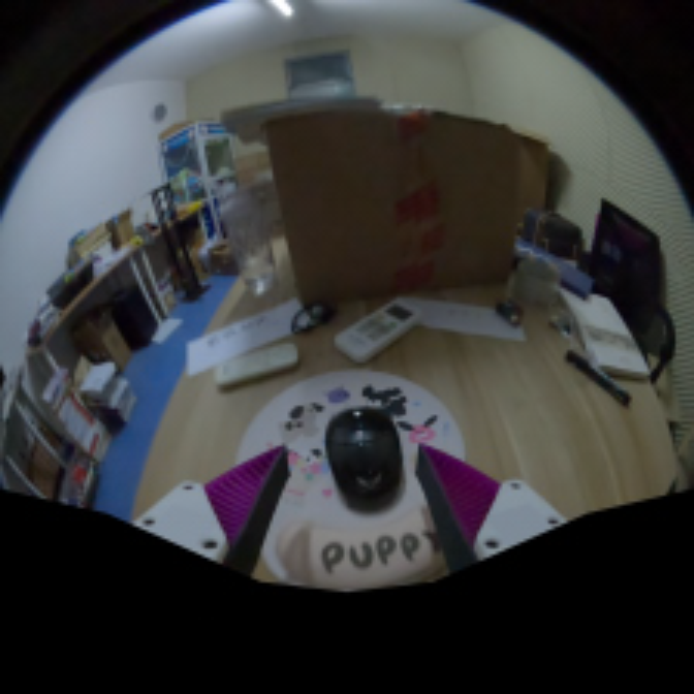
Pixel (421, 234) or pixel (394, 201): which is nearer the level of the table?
pixel (421, 234)
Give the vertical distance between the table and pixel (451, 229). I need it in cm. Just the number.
11.7
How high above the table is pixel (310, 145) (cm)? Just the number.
26.5
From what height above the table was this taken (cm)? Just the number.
24.6
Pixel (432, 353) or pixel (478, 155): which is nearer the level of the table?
pixel (432, 353)
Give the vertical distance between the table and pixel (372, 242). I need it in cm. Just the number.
10.4
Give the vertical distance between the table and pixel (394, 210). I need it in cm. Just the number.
15.3
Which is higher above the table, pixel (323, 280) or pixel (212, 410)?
pixel (323, 280)
